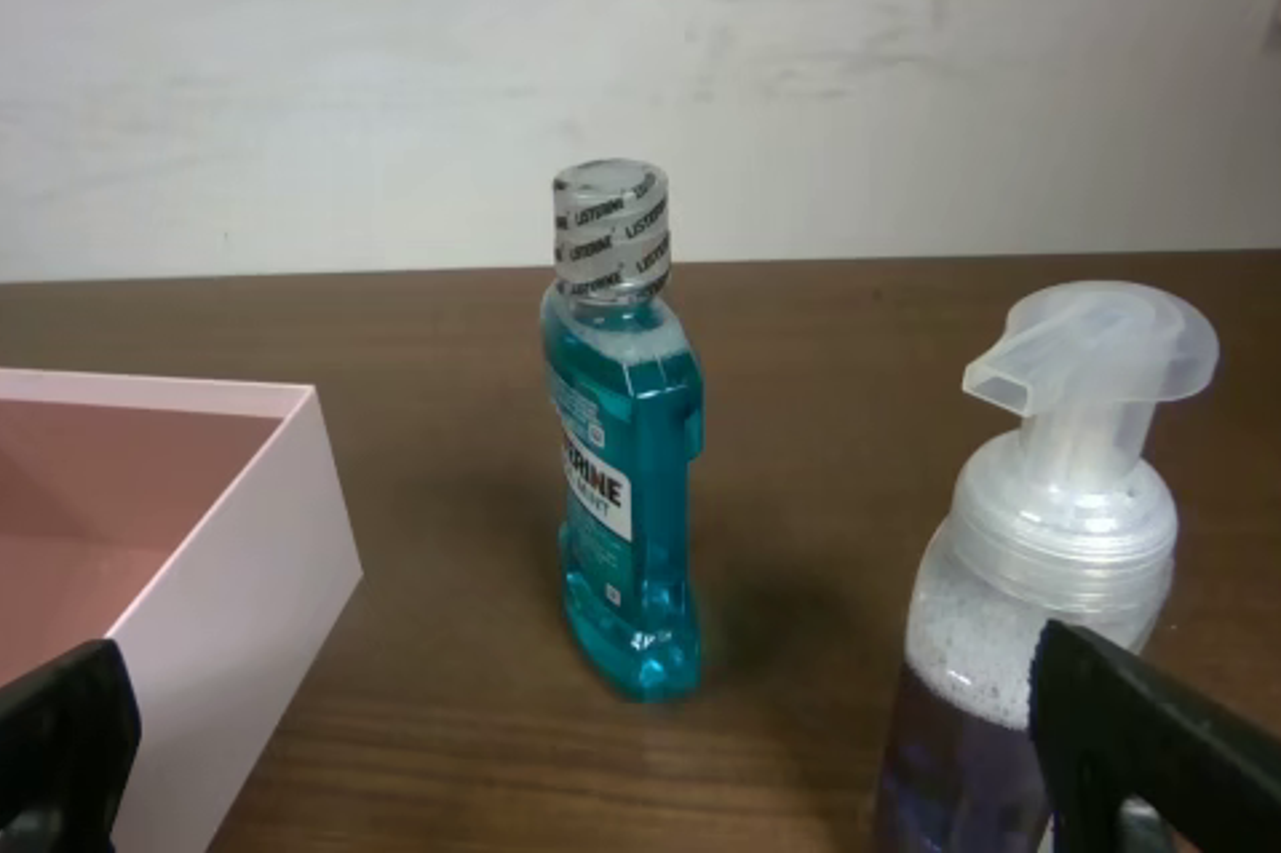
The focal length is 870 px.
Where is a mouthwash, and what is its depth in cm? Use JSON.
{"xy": [621, 469], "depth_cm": 25.2}
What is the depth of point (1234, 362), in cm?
45.2
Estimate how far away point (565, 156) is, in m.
0.60
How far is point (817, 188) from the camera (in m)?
0.59
